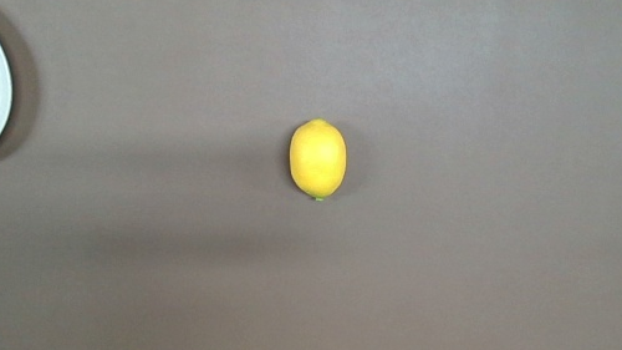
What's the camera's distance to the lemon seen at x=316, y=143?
About 49.6 centimeters.
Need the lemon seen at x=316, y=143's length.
About 8.6 centimeters.
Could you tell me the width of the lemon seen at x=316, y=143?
About 5.8 centimeters.
